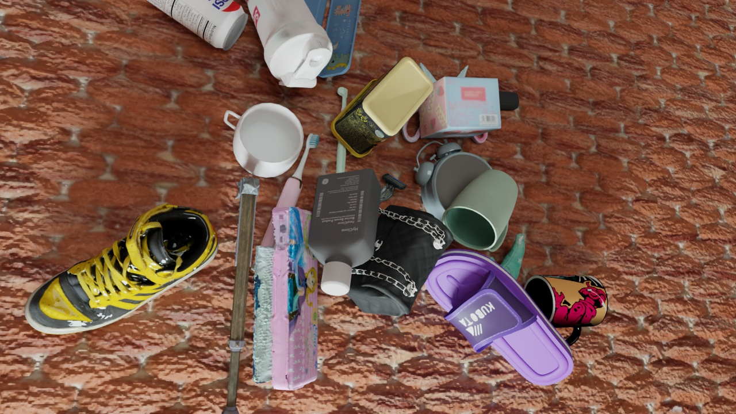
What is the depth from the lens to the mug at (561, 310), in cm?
83.3
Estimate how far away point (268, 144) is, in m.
0.708
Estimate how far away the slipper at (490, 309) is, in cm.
76.0
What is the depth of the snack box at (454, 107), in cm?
81.5
